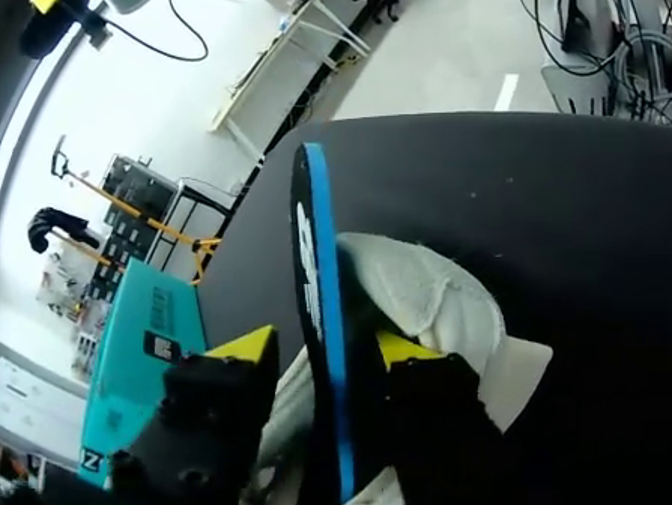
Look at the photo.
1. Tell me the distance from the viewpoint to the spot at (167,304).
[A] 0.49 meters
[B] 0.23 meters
A
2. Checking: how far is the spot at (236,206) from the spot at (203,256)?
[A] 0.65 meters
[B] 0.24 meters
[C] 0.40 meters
A
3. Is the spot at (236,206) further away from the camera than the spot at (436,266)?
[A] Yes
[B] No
A
